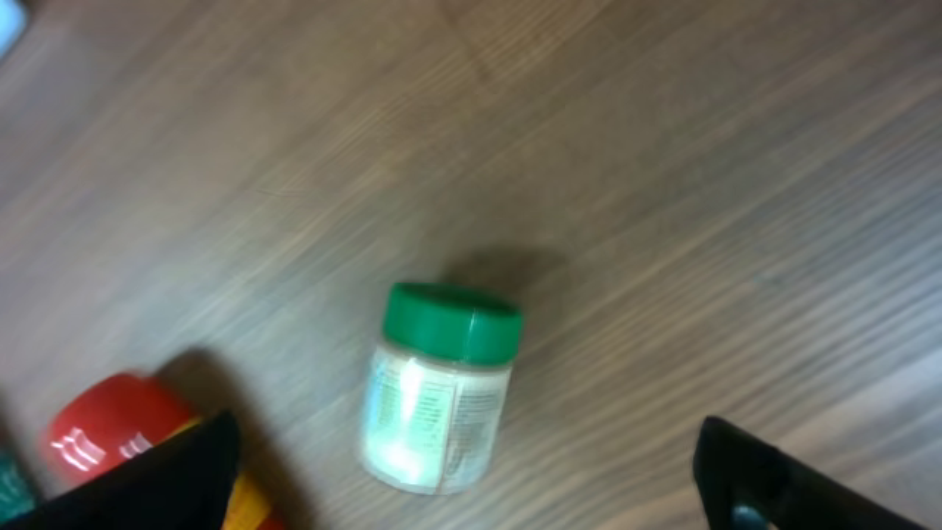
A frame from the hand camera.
In image pixel coordinates, with x growing rightward, does the red bottle at (125,414) have a smaller x value than the green ribbed lid?

yes

Which way would a fan aimed from the green ribbed lid at the red bottle at (125,414) push the air, right or left as seen by the camera?

left

If this photo were flipped upside down, would the red bottle at (125,414) appear above the green ribbed lid?

yes

